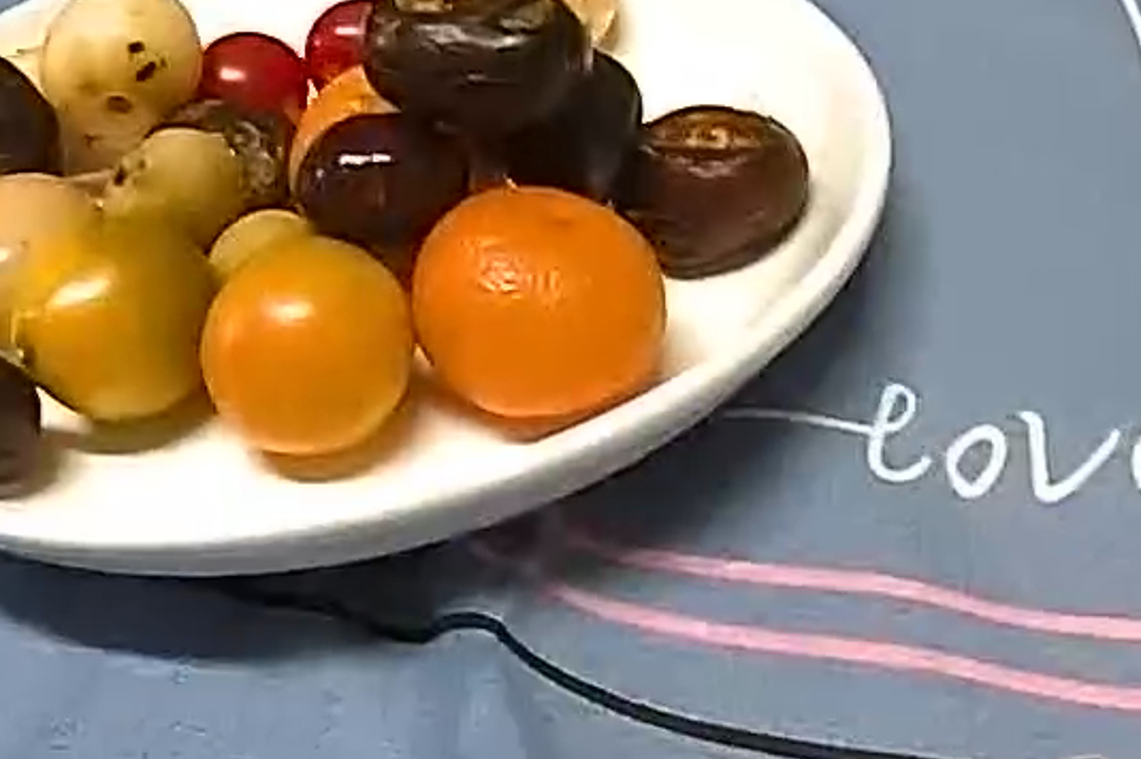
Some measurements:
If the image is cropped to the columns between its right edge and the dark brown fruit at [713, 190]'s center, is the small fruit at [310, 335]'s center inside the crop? no
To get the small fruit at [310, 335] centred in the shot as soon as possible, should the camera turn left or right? left
